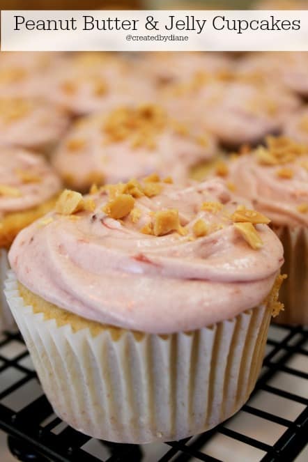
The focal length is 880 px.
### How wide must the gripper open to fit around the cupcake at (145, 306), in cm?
It measures about 6.9 centimeters.

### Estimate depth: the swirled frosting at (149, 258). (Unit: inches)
That's 8.3 inches.

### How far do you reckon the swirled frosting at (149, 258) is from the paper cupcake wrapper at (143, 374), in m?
0.031 meters or so.

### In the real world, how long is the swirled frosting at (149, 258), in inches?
That's around 2.6 inches.

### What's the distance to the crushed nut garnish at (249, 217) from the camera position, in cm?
I'd estimate 22.6 centimeters.

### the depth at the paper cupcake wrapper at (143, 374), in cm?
21.9 centimeters or so.

